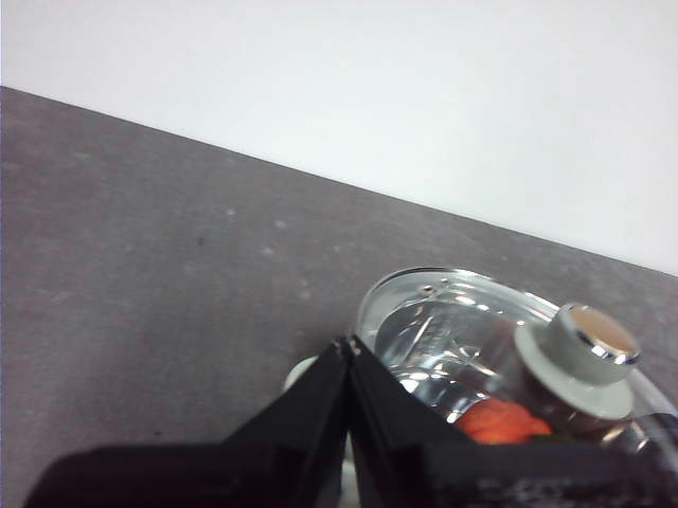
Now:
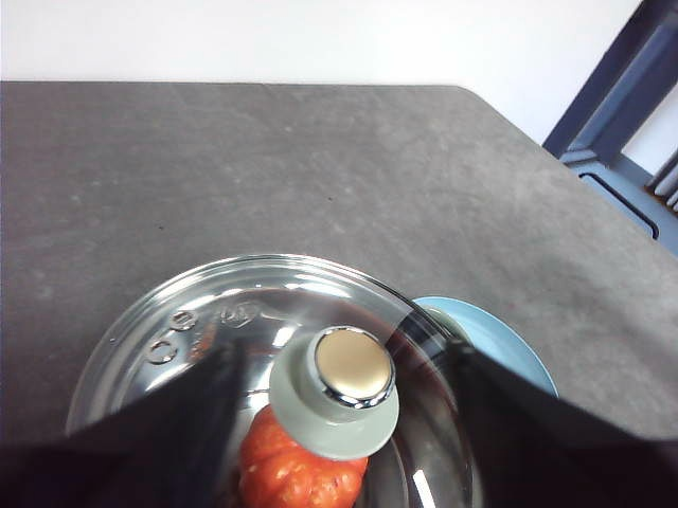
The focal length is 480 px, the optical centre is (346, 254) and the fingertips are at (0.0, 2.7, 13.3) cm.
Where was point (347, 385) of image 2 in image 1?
[598, 339]
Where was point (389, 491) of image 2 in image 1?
out of view
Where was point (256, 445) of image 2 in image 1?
[473, 418]
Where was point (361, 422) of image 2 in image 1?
[597, 390]
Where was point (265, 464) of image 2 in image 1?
[477, 432]
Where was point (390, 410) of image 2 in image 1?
[625, 396]
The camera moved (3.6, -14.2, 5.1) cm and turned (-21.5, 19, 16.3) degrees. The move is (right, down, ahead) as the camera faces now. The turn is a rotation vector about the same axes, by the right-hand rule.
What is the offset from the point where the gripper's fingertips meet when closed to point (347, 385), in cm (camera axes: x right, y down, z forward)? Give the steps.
Same point in image 1: (598, 339)
Lens distortion: small
Corrected for the turn = (598, 339) rotated by (21.5, -19, -16.3) degrees = (411, 111)
Parallax in y = 111 - 385 = -274 px
Pixels from centre = 111 - 254 = -143 px
Depth = (focal length * move down - pixels from centre * move ahead) / parallax = (480 * (-14.2) - (-143) * 5.1) / (-274) = (-6816 - (-729.3)) / (-274) = -6086.7 / (-274) = 22.2 cm
Right of the camera = (x - centre x) * depth / focal length = (347 - 346) * 22.2 / 480 = 0.0 cm
Down from the camera = (y - centre y) * depth / focal length = (385 - 254) * 22.2 / 480 = 6.1 cm
From the fingertips = (right, down, depth) - fingertips = (0.0, 6.1, 22.2) - (0.0, 2.7, 13.3) = (0.0, 3.4, 8.9) cm
If I closed now, would that point be between the fingertips? no
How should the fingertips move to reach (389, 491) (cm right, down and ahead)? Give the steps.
Same point in image 1: out of view, so can't triangulate
Depth by eye ~ 34.9 cm
Right of the camera = (x - centre x) * depth / focal length = (389 - 346) * 34.9 / 480 = 3.1 cm
Down from the camera = (y - centre y) * depth / focal length = (491 - 254) * 34.9 / 480 = 17.2 cm
From the fingertips = (right, down, depth) - fingertips = (3.1, 17.2, 34.9) - (0.0, 2.7, 13.3) = (3.1, 14.5, 21.6) cm
If I closed now, would that point be between the fingertips? no
